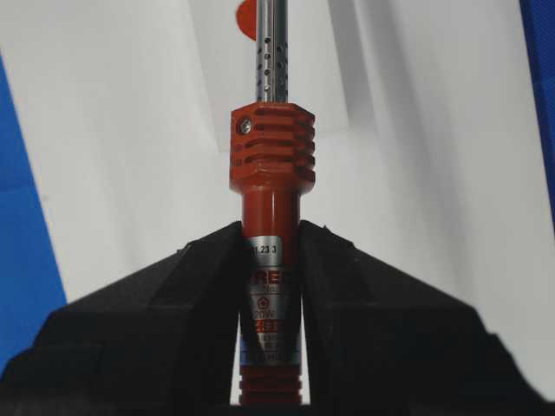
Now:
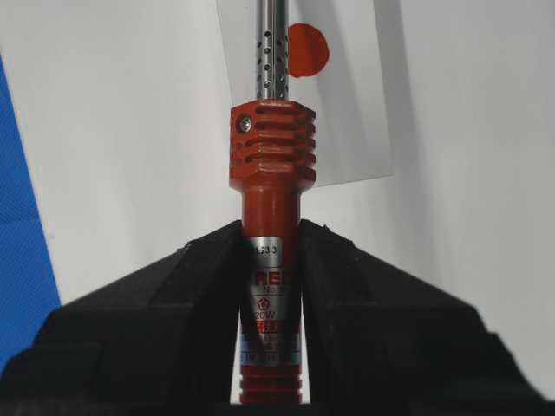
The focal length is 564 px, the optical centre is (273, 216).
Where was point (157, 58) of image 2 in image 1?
[137, 36]
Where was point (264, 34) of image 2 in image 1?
moved
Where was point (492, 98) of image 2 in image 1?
[439, 60]
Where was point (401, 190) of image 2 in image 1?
[362, 147]
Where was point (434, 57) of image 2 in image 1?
[385, 25]
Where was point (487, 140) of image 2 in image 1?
[437, 98]
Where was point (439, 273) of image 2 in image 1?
[400, 222]
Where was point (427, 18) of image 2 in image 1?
out of view
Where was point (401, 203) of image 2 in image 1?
[362, 158]
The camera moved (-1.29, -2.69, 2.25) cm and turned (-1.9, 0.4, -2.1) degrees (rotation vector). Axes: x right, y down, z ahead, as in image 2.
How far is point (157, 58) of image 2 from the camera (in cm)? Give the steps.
Match in image 1: (137, 36)
Lens distortion: small
Without the rotation = (137, 36) rotated by (1.9, -0.4, 2.1) degrees = (138, 10)
Shift in y = 10 - 58 = -48 px
Pixels from centre = 10 - 216 = -206 px
Depth = (focal length · move down - pixels from centre · move ahead) / shift = (564 · (-2.69) - (-206) · 2.25) / (-48) = (-1517.16 - (-463.5)) / (-48) = -1053.66 / (-48) = 22.0 cm
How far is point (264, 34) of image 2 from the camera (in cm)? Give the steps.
Match in image 1: it moved, so can't triangulate
Depth by eye ≈ 15.7 cm
